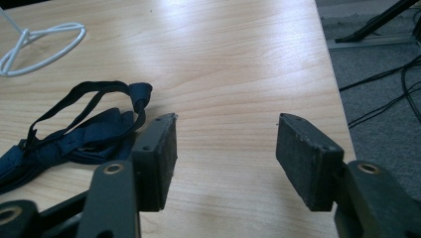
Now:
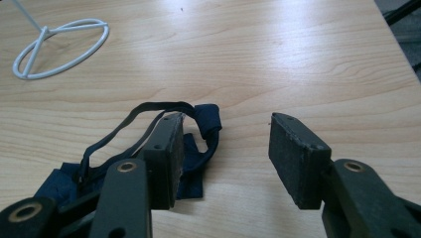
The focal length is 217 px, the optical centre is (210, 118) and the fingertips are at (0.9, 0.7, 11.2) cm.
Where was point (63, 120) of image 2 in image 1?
[30, 108]
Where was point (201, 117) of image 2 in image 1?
[131, 92]
